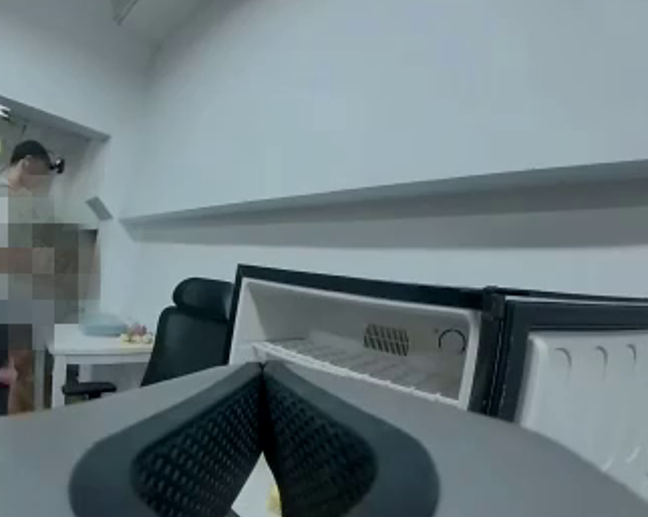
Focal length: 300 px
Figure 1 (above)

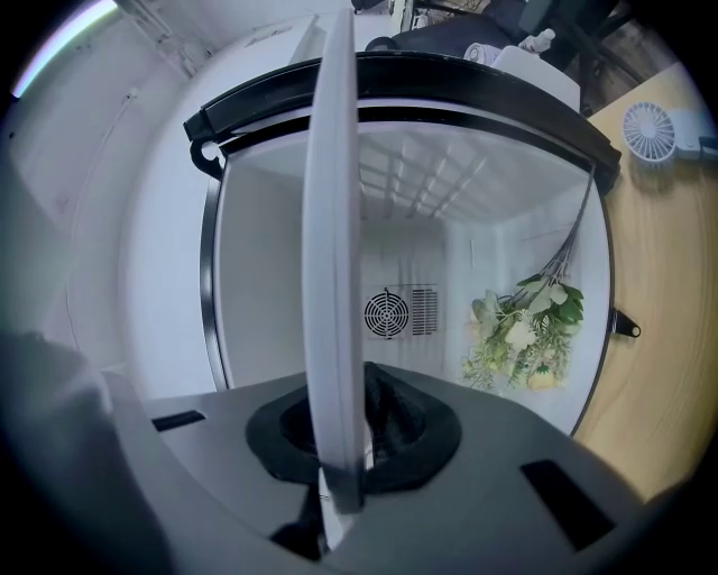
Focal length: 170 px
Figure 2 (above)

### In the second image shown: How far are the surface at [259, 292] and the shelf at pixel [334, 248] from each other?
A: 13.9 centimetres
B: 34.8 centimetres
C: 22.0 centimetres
A

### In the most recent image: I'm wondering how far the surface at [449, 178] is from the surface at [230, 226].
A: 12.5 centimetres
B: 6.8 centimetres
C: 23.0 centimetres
C

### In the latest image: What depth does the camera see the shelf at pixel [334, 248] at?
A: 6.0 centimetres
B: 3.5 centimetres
A

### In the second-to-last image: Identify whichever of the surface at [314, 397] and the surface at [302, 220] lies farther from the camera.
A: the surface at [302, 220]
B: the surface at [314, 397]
A

